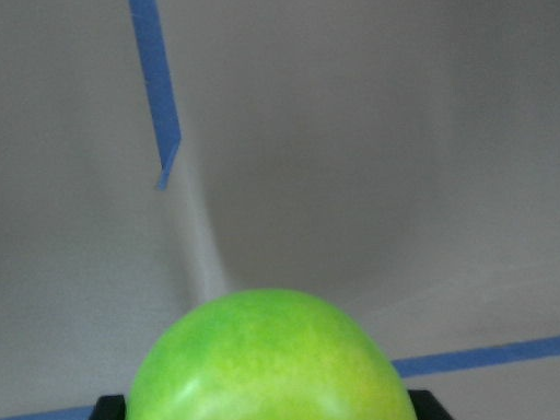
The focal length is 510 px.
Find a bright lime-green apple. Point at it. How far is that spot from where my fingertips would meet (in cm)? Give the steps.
Where the fingertips would meet: at (262, 413), depth ≈ 16.0 cm
Bright lime-green apple: at (264, 391), depth ≈ 13.9 cm
Forward = object depth - fingertip depth = 13.9 - 16.0 = -2.1 cm
Right of the fingertips ≈ -0.1 cm
Down from the fingertips ≈ -1.4 cm
Distance = sqrt(forward^2 + right^2 + down^2) = sqrt((-2.1)^2 + (-0.1)^2 + (-1.4)^2) = 2.5 cm
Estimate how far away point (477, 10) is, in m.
0.210
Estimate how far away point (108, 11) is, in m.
0.211
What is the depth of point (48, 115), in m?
0.223
